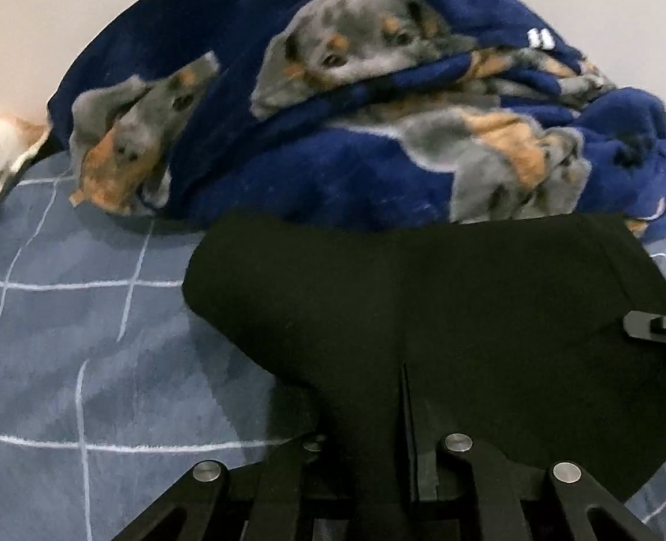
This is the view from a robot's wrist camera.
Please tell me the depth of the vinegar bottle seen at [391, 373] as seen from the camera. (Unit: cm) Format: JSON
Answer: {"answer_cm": null}
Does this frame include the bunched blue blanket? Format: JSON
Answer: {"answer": true}
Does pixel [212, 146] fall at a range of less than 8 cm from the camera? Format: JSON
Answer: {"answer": false}
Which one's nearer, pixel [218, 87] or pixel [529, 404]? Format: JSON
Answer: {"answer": "pixel [529, 404]"}
